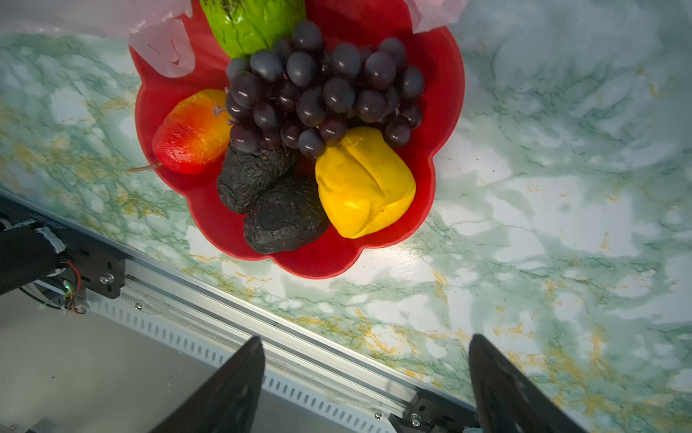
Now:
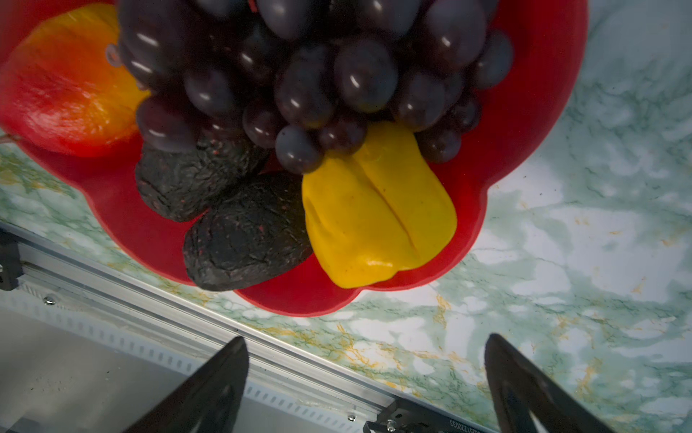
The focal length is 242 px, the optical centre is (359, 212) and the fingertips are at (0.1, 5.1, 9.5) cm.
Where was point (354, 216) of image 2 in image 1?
[343, 175]
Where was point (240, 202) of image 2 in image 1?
[278, 190]
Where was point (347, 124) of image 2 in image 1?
[334, 123]
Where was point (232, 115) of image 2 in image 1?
[275, 130]
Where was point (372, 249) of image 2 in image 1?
[353, 193]
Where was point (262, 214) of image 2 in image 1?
[292, 195]
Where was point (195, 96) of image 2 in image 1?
[258, 119]
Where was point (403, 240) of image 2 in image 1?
[371, 186]
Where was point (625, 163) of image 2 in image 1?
[550, 139]
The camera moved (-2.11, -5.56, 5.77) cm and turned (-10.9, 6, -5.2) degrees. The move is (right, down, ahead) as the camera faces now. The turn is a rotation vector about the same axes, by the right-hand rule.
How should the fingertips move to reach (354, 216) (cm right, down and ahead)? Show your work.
Same point in image 1: (343, 175)
Lens distortion: small
Corrected for the turn = (343, 175) rotated by (10.9, -6, 5.2) degrees = (322, 122)
Parallax in y = 122 − 216 = -94 px
Pixels from centre = 122 − 212 = -90 px
Depth = (focal length × move down − pixels from centre × move ahead) ÷ parallax = (242 × (-5.56) − (-90) × 5.77) ÷ (-94) = (-1345.52 − (-519.3)) ÷ (-94) = -826.22 ÷ (-94) = 8.8 cm
Right of the camera = (x − centre x) × depth ÷ focal length = (354 − 359) × 8.8 ÷ 242 = -0.2 cm
Down from the camera = (y − centre y) × depth ÷ focal length = (216 − 212) × 8.8 ÷ 242 = 0.1 cm
From the fingertips = (right, down, depth) − fingertips = (-0.2, 0.1, 8.8) − (0.1, 5.1, 9.5) = (-0.3, -5.0, -0.7) cm
Between the fingers? no
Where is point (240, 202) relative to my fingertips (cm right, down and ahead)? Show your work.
Same point in image 1: (278, 190)
Lens distortion: small
Corrected for the turn = (278, 190) rotated by (10.9, -6, 5.2) degrees = (249, 131)
Parallax in y = 131 − 202 = -71 px
Pixels from centre = 131 − 212 = -81 px
Depth = (focal length × move down − pixels from centre × move ahead) ÷ parallax = (242 × (-5.56) − (-81) × 5.77) ÷ (-71) = (-1345.52 − (-467.37)) ÷ (-71) = -878.15 ÷ (-71) = 12.4 cm
Right of the camera = (x − centre x) × depth ÷ focal length = (240 − 359) × 12.4 ÷ 242 = -6.1 cm
Down from the camera = (y − centre y) × depth ÷ focal length = (202 − 212) × 12.4 ÷ 242 = -0.5 cm
From the fingertips = (right, down, depth) − fingertips = (-6.1, -0.5, 12.4) − (0.1, 5.1, 9.5) = (-6.2, -5.6, 2.9) cm
Between the fingers? no
